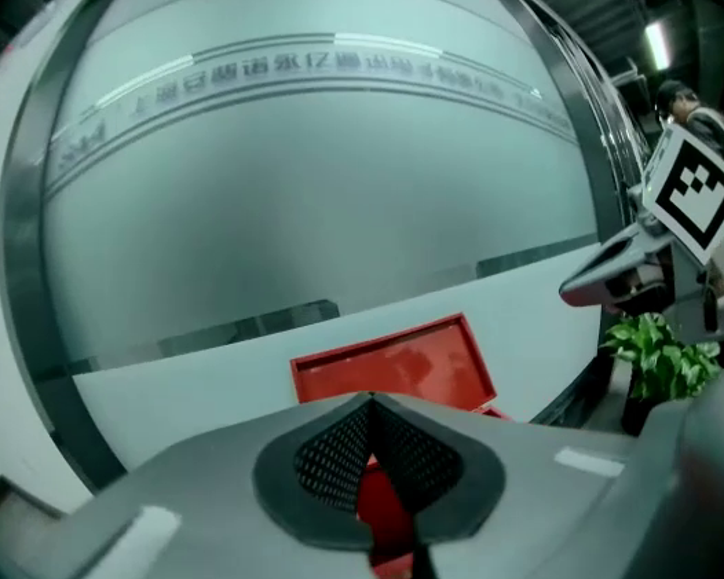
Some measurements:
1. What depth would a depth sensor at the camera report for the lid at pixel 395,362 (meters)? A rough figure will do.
0.38 m
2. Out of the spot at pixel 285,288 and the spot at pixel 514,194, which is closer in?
the spot at pixel 285,288
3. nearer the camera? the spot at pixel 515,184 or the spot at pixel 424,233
the spot at pixel 424,233
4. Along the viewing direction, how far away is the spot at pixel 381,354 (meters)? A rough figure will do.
0.38 m
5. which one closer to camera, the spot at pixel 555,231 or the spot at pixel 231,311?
the spot at pixel 231,311
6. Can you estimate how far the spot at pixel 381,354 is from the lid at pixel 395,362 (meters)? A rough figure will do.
0.03 m
